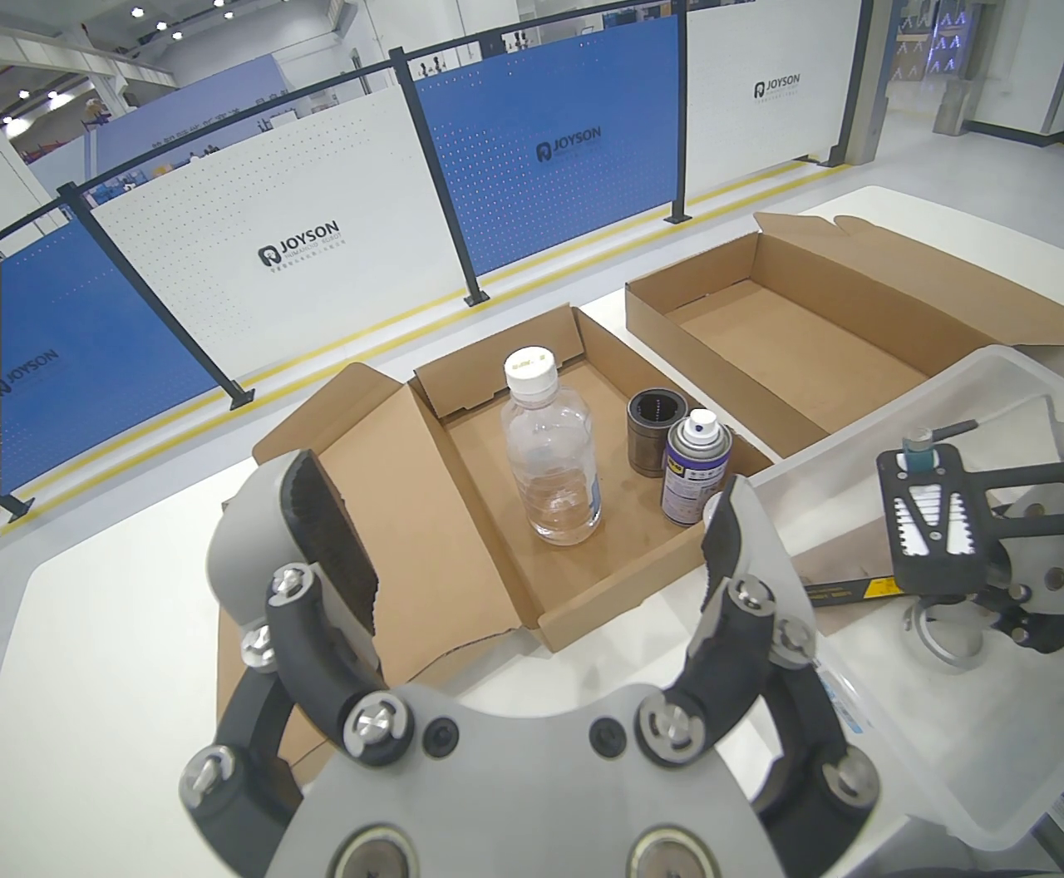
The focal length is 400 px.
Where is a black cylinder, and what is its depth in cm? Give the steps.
Position in the image: (655, 410)
Endpoints: (633, 469), (665, 389)
Size in pixels = √((665 − 633)² + (469 − 389)²) = 86 px
Real size ≈ 8.0 cm
Distance from the camera = focal length × real size ÷ size in pixels = 400 × 8.0 ÷ 86 = 37.2 cm
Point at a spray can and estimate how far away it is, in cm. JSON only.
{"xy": [700, 443], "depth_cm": 27.5}
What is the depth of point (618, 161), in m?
2.26
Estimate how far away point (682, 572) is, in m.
0.31
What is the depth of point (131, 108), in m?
2.01
